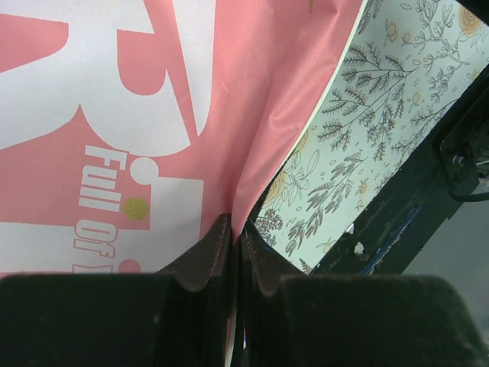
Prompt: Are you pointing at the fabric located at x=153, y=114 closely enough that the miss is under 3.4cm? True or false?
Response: False

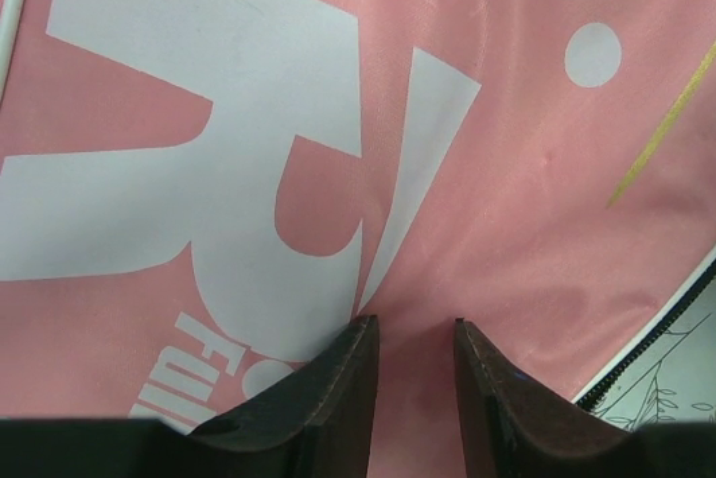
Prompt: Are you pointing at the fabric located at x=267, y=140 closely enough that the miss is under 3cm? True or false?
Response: False

